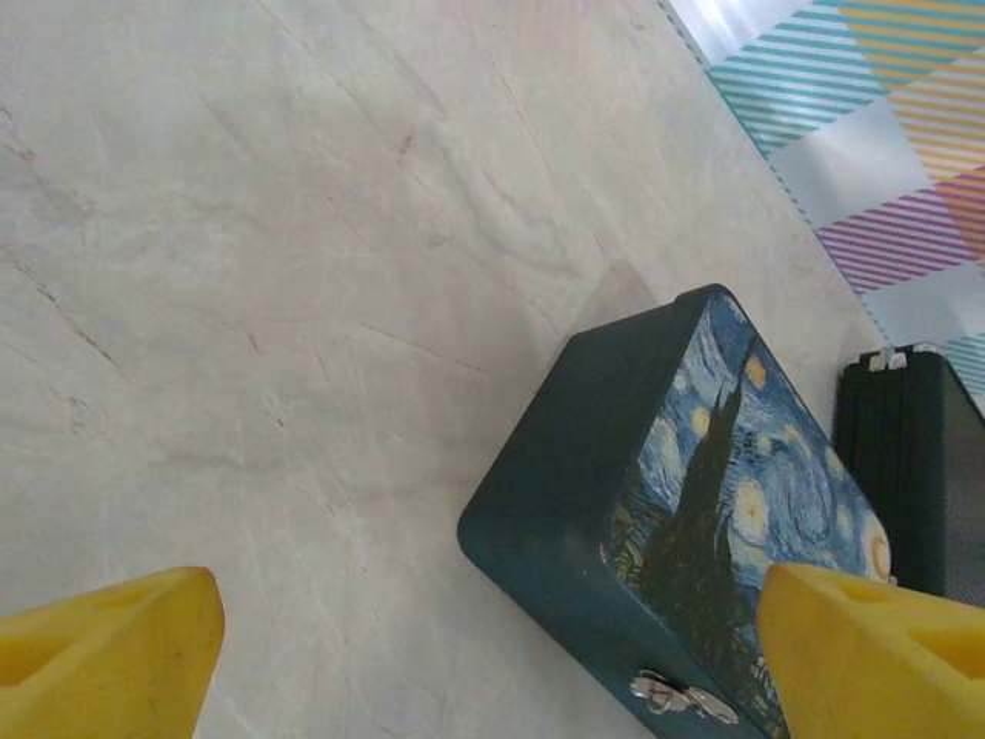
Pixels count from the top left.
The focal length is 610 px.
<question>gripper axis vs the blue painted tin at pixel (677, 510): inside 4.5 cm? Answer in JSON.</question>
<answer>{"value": false}</answer>
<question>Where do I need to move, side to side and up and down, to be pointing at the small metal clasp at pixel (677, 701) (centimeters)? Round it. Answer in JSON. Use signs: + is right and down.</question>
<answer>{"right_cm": 7, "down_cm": 12}</answer>
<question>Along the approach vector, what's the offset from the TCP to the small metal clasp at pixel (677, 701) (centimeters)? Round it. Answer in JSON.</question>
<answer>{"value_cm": 7}</answer>
